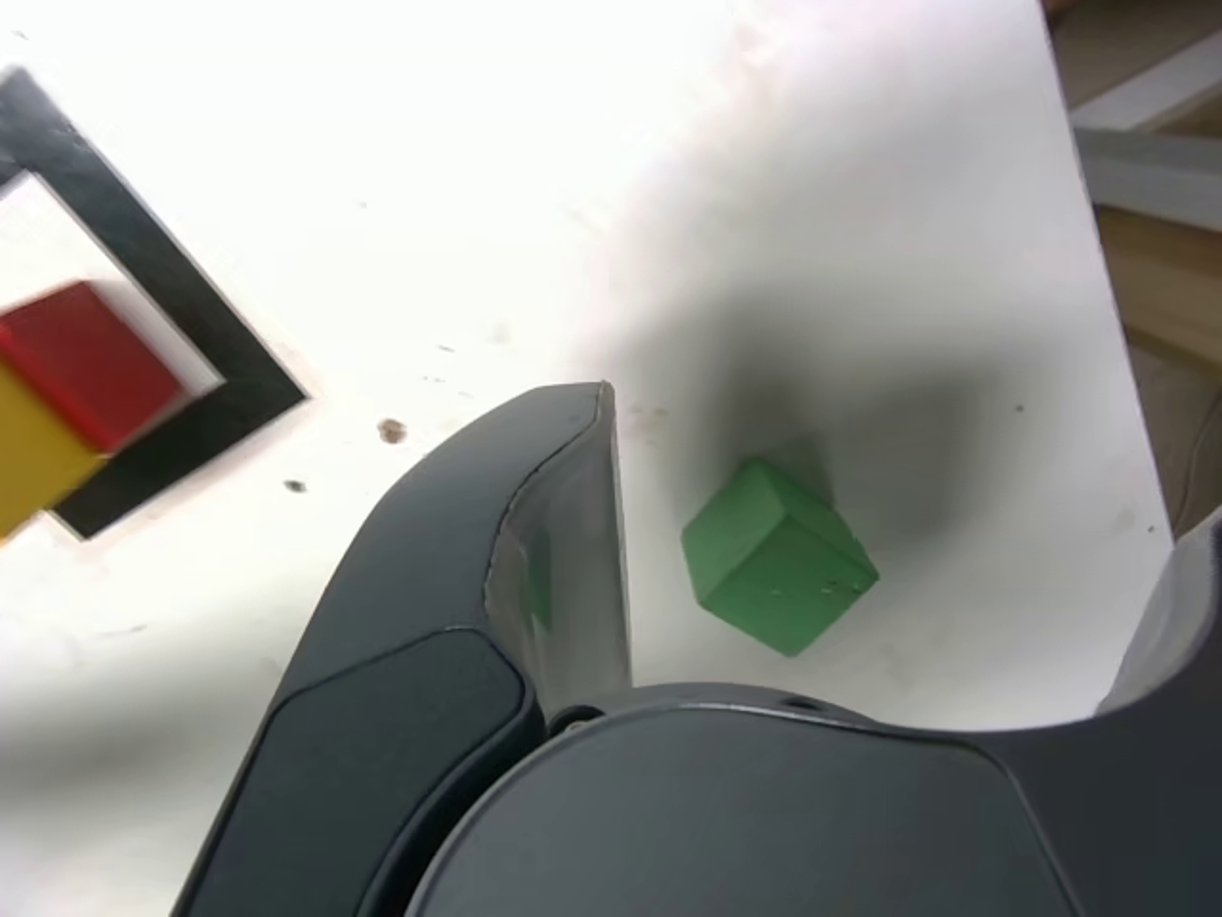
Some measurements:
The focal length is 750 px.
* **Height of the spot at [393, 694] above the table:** 16.6 centimetres.
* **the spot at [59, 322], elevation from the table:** 2.1 centimetres.
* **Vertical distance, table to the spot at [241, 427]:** 0.0 centimetres.
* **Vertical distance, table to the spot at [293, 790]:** 17.4 centimetres.
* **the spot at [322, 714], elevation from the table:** 16.7 centimetres.
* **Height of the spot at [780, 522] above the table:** 3.9 centimetres.
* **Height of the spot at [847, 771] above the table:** 18.1 centimetres.
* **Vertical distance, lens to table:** 21.8 centimetres.
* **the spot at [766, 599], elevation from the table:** 4.1 centimetres.
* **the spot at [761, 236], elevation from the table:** 0.0 centimetres.
